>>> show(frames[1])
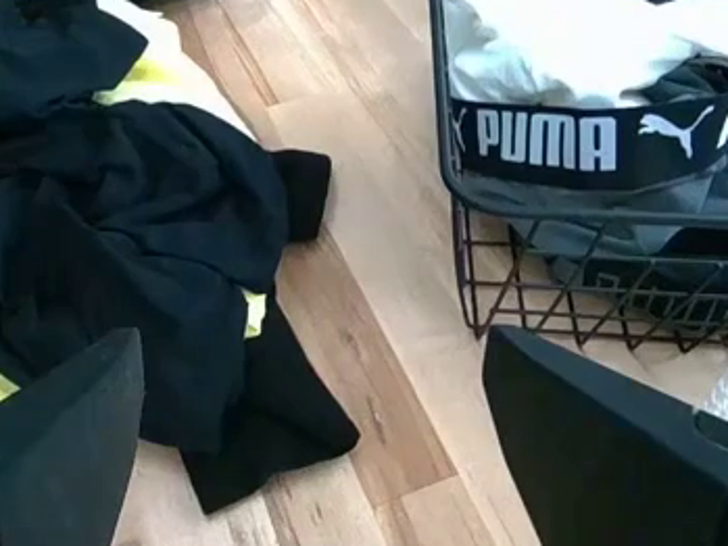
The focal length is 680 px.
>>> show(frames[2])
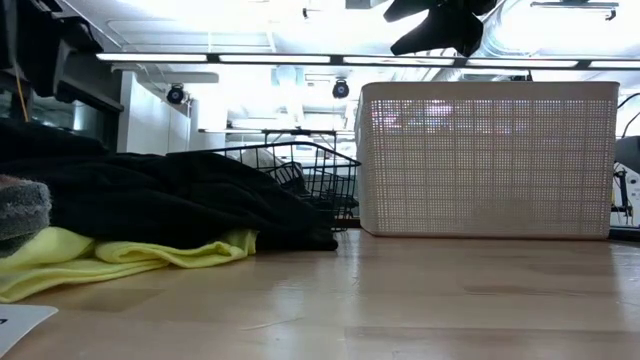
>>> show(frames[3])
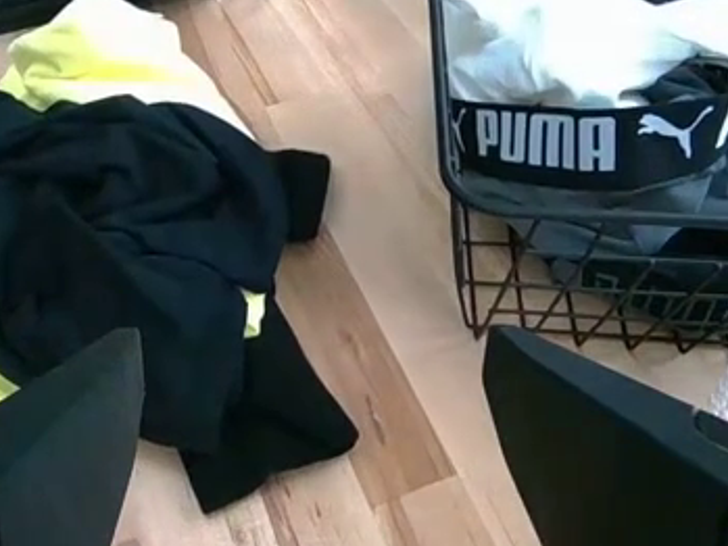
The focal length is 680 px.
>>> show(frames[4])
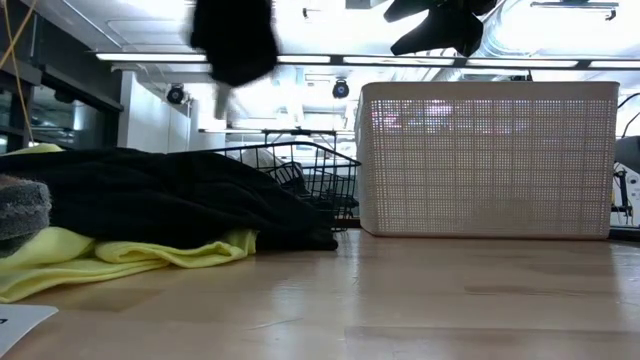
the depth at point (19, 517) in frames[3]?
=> Approx. 6.0 centimetres.
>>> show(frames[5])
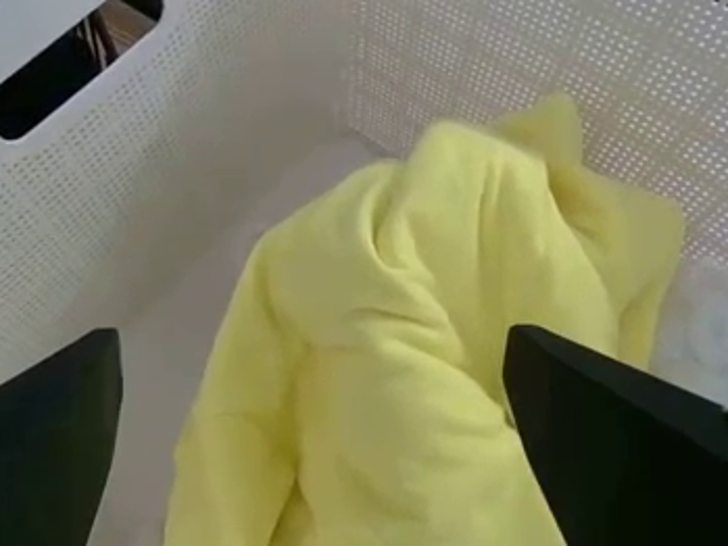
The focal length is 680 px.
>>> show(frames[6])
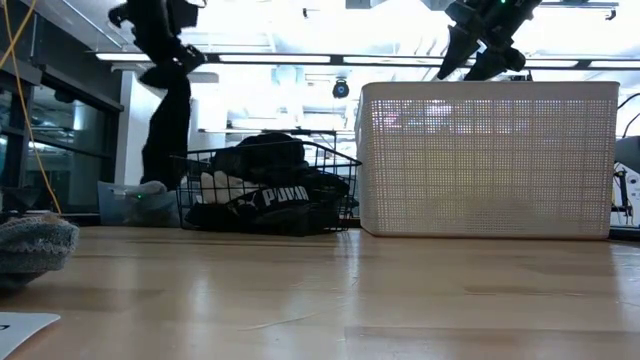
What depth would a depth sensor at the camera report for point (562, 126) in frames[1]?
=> Approx. 31.5 centimetres.
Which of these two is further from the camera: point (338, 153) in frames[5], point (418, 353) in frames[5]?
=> Point (338, 153) in frames[5].
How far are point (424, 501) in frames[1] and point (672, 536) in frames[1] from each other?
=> Approx. 25.5 centimetres.
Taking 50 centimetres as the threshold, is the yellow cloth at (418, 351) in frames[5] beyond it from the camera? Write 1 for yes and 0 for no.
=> 0
